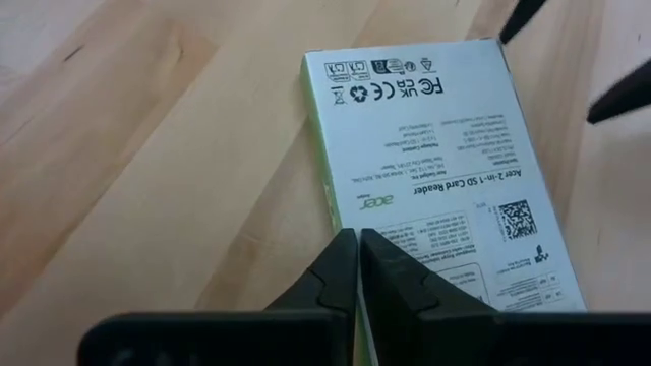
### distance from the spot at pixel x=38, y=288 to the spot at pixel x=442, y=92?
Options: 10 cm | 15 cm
15 cm

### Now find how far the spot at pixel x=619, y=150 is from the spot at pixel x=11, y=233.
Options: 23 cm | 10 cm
23 cm

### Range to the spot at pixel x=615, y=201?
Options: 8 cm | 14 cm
14 cm

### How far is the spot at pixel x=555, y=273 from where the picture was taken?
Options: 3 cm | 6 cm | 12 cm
12 cm

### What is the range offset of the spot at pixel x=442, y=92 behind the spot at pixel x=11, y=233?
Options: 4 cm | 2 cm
4 cm

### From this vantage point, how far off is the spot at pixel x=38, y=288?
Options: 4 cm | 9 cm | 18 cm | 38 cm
9 cm

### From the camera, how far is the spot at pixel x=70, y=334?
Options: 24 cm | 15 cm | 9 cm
9 cm

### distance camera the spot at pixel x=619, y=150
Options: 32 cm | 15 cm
15 cm

